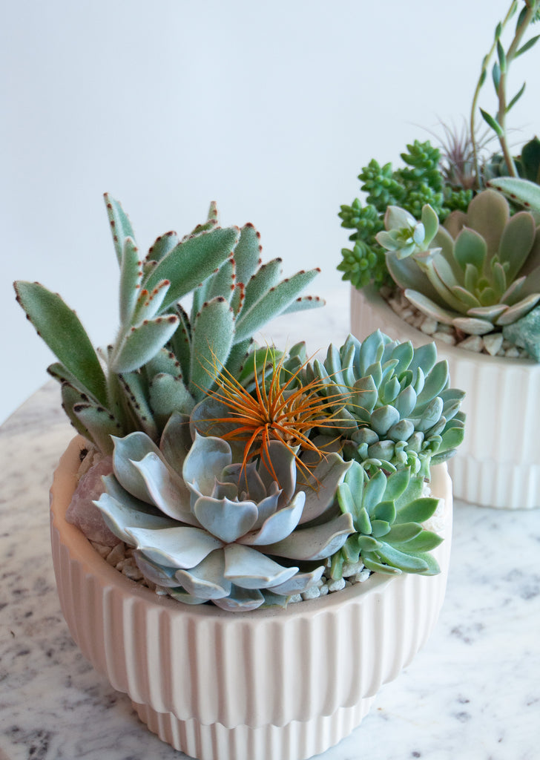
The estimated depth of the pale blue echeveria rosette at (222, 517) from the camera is 57 cm.
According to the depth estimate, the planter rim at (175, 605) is 58 cm from the camera.
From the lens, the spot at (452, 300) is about 82 cm away.
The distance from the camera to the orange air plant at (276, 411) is 61 cm.
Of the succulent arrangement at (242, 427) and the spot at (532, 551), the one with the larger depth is the spot at (532, 551).
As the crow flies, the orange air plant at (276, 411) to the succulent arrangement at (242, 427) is 2 cm.
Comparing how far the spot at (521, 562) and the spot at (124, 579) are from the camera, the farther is the spot at (521, 562).
